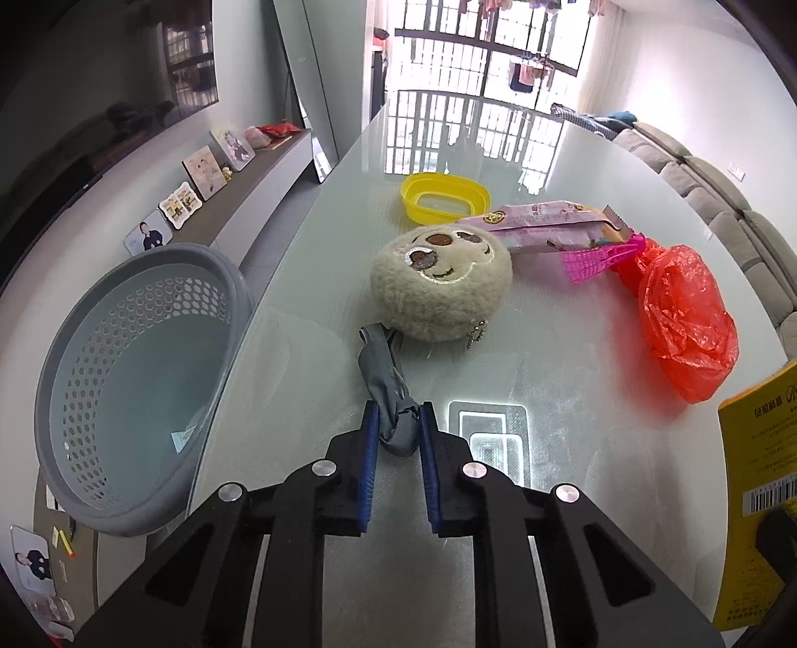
Query: Check this for me: is the plush toy narrower than 4cm?
Result: No.
Query: How far should the grey crumpled wrapper located at [387, 384] move left/right, up/down and forward/back, in the camera's frame, to reach where the plush toy located at [441, 281] is? Use cm.
Result: right 2.3, up 4.4, forward 0.1
